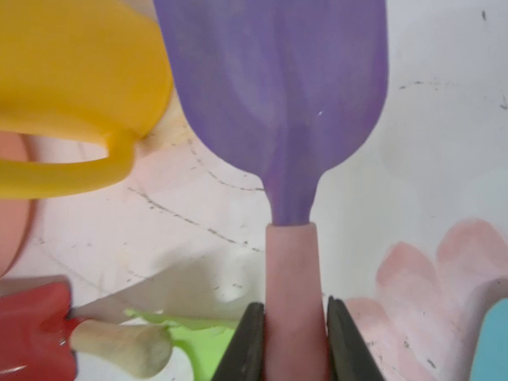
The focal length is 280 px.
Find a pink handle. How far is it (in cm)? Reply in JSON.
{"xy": [297, 361], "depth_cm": 7.7}
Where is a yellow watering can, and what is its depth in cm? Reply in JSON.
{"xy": [24, 52], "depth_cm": 11.7}
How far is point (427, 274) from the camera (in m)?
0.142
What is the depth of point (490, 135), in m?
0.139
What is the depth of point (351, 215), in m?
0.156
